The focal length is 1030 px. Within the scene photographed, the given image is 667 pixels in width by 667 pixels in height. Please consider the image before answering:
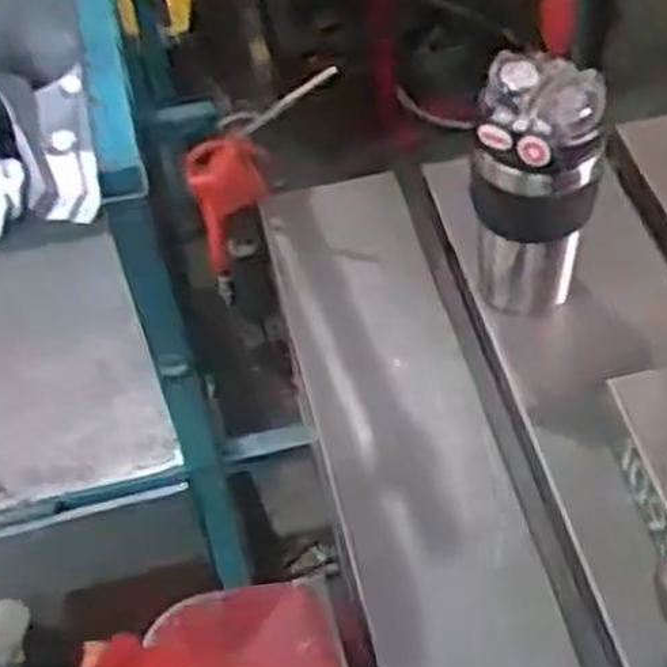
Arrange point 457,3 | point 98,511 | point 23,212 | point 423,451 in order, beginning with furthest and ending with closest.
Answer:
point 457,3
point 23,212
point 98,511
point 423,451

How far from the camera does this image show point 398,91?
7.264ft

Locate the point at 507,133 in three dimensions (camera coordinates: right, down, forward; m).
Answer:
(0.102, -0.117, 0.605)

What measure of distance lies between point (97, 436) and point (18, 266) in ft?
0.834

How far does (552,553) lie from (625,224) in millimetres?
274

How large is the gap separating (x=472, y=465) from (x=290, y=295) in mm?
201

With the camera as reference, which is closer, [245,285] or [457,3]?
[245,285]

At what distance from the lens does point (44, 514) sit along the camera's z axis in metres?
1.046

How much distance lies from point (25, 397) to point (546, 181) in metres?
0.698

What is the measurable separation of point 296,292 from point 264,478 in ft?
1.198

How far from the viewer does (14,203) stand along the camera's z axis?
1255 mm

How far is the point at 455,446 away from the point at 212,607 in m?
0.191

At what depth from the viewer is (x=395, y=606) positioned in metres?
0.632

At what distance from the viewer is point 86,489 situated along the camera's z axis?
1.057 meters

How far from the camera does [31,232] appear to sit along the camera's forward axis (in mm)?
1243

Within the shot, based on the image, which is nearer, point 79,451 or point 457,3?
point 79,451

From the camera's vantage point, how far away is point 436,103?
2.243 m

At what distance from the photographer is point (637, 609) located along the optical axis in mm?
601

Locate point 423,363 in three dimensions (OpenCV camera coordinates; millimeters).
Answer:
(62, 21, 709)

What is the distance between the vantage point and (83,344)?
3.802 ft

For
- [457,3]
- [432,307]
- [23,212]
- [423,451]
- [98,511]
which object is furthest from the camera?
[457,3]

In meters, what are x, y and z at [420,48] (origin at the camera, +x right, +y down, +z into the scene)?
(0.181, -0.589, 2.160)
